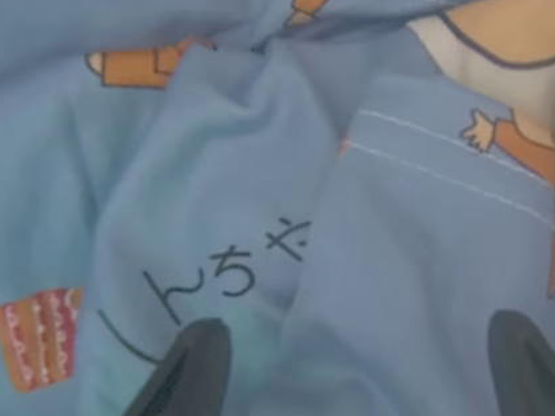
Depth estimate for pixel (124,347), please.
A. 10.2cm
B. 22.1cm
A
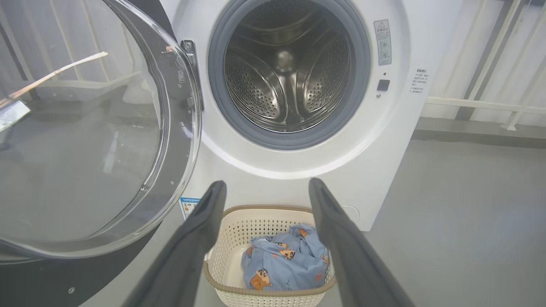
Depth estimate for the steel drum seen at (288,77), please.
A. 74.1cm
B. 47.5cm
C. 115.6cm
B
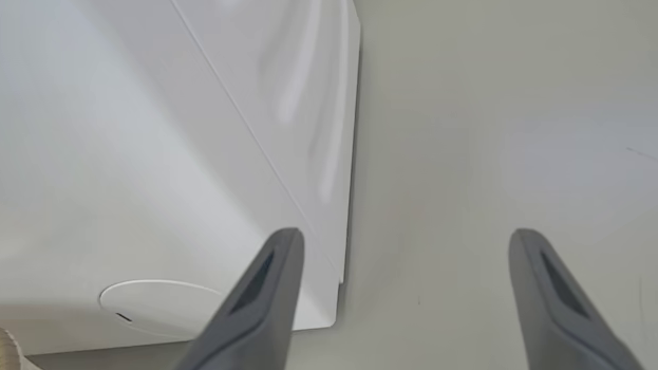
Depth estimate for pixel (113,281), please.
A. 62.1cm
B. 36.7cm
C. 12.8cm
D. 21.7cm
B
